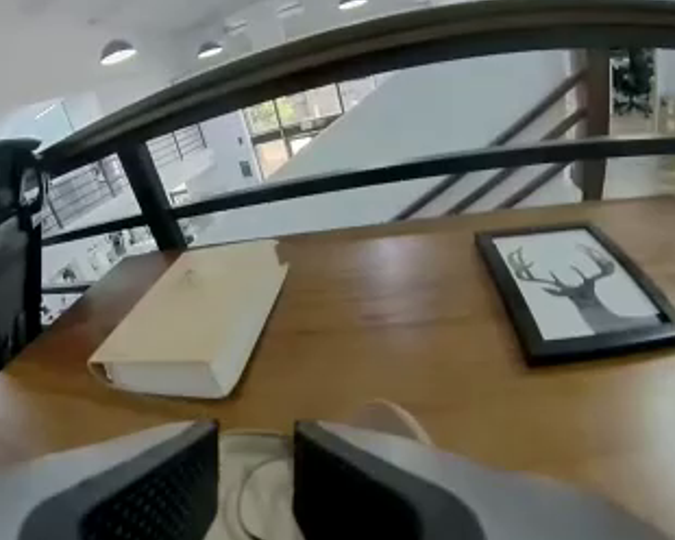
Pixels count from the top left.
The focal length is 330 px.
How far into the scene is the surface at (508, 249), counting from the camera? I'd estimate 36.4 centimeters.
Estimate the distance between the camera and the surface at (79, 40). The depth is 349.4 centimeters.
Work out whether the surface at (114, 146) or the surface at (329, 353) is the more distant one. The surface at (114, 146) is more distant.
